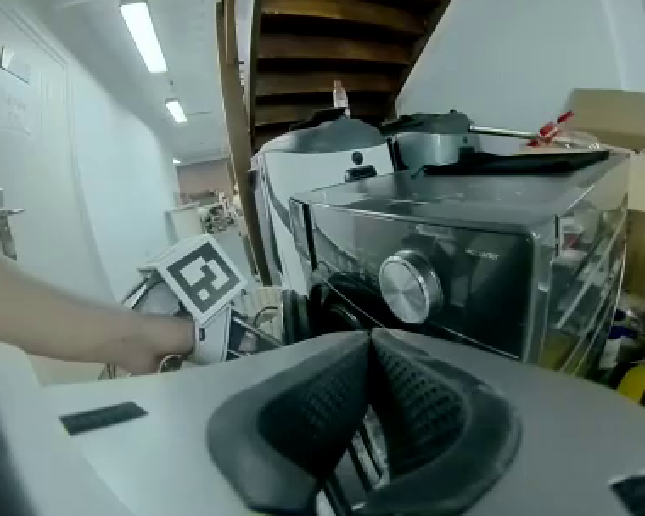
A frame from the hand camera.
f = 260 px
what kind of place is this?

a cluttered indoor hallway or storage area

I'd like to know how much farther pixel x=140, y=211 is than the machine at x=462, y=257 from where the camera is. Give it in meters.

The distance from the camera to pixel x=140, y=211 minus the distance to the machine at x=462, y=257 comes out to 2.74 m.

Could you figure out which of pixel x=364, y=102 and pixel x=143, y=182 is farther away?

Looking at pixel x=364, y=102 and pixel x=143, y=182, the one further back is pixel x=143, y=182.

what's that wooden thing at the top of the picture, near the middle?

it's the underside of a wooden staircase.

Depth of pixel x=235, y=292 from the viewer in meters?

From the lens, pixel x=235, y=292 is about 0.25 m away.

which of pixel x=157, y=157 and pixel x=406, y=112 does the camera see from farther away

Between pixel x=157, y=157 and pixel x=406, y=112, the greater distance from the camera belongs to pixel x=157, y=157.

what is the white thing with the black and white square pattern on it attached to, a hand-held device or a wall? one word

device

